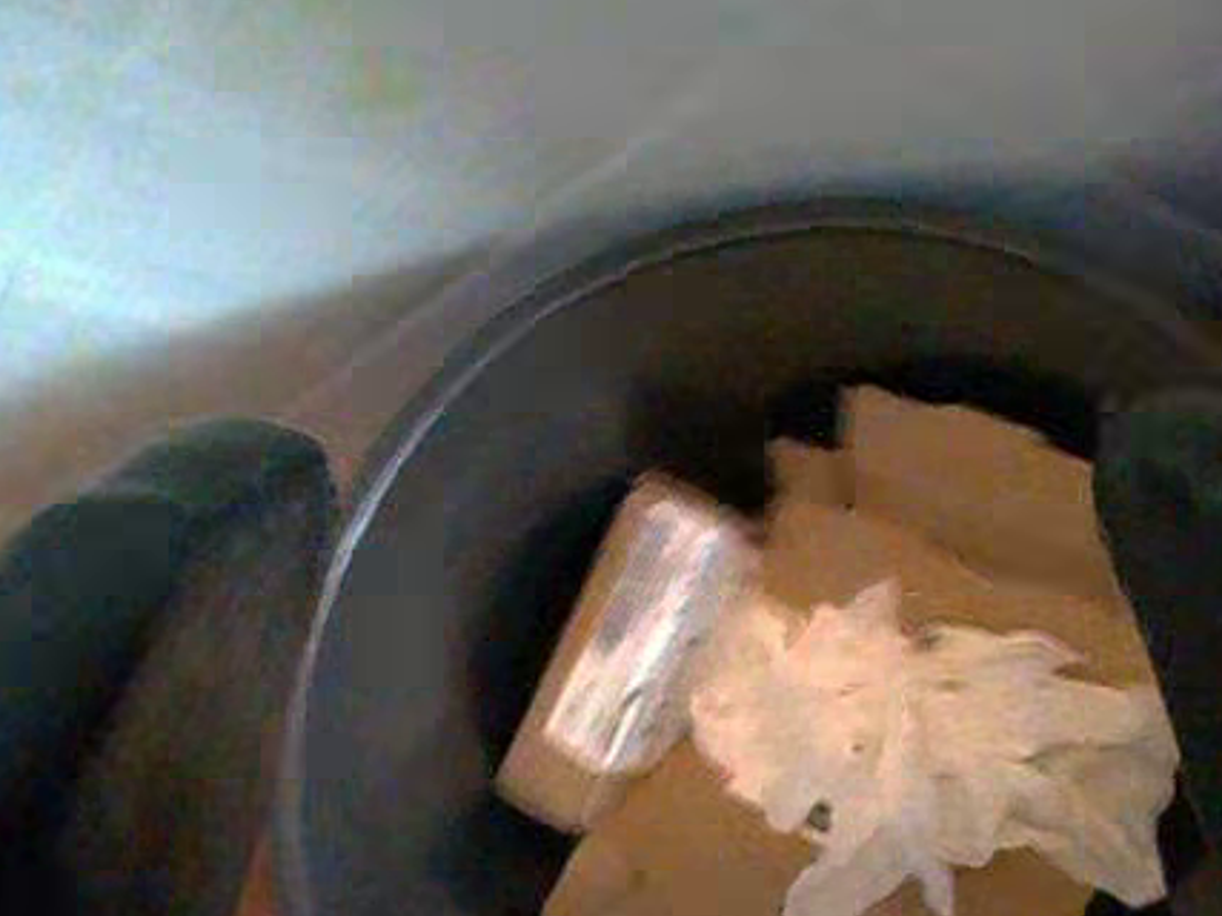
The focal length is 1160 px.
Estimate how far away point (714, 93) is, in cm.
27.8
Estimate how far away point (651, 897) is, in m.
0.368
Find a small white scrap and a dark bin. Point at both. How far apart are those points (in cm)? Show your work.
Small white scrap: pixel (925, 757), depth ≈ 37.1 cm
Dark bin: pixel (493, 465), depth ≈ 33.5 cm
Gap in the image plane ≈ 16.0 cm
Depth gap = 37.1 - 33.5 = 3.6 cm
Distance = sqrt(gap in the image plane^2 + depth gap^2) = sqrt(16.0^2 + 3.6^2) = 16.4 cm
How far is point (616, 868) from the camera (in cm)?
37.3
